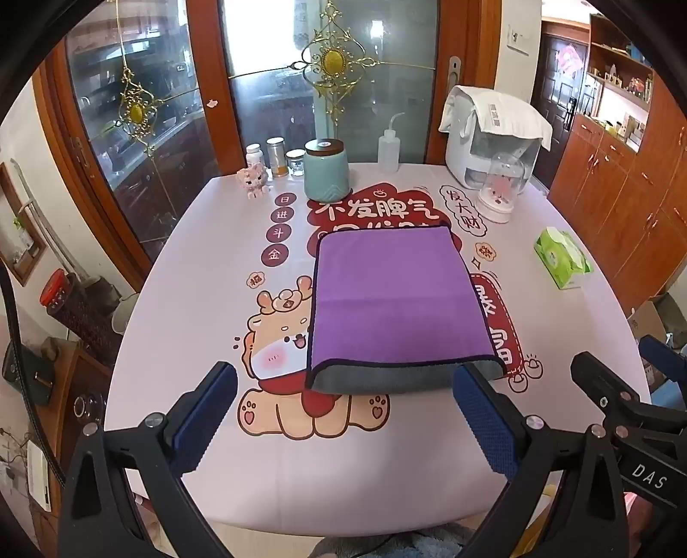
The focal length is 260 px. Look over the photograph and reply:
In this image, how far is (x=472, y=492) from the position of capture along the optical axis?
0.24m

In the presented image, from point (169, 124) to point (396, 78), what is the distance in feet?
2.47

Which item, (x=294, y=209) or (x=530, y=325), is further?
(x=294, y=209)

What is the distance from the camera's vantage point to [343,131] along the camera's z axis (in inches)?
28.32

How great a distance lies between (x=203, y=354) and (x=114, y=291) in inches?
52.83

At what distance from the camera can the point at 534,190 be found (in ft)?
2.29

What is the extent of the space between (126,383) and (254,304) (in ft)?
0.97

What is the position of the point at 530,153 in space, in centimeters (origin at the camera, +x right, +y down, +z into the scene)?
(54.3, -39.6, 53.7)

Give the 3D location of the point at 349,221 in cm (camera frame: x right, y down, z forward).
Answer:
(1.6, -15.3, 56.9)

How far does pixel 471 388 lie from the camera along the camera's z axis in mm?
93

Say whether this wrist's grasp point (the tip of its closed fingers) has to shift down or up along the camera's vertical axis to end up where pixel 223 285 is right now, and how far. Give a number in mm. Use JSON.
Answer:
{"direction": "up", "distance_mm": 44}

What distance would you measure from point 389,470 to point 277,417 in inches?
6.43

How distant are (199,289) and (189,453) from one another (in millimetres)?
459

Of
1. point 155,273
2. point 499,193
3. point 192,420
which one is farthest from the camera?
point 499,193

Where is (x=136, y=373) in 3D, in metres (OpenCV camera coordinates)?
(-0.366, 0.147, 0.349)

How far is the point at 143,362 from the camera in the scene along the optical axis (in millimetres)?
362

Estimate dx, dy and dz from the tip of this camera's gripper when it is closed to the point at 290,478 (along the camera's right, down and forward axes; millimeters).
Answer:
(-65, 202, 138)

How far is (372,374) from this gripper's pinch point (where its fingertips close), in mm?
229

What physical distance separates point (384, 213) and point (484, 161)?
329 mm

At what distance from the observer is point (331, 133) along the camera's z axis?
2.345 ft

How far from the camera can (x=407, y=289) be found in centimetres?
44.1

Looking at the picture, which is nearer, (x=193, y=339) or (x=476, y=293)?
(x=193, y=339)

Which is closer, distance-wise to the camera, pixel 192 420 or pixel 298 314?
pixel 192 420

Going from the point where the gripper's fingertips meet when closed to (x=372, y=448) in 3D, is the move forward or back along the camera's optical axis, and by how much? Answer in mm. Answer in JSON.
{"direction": "forward", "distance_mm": 163}

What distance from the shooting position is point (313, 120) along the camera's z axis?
67.7cm

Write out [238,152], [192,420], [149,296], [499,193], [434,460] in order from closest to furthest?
[192,420], [434,460], [149,296], [499,193], [238,152]

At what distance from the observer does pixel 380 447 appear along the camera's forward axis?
0.962ft
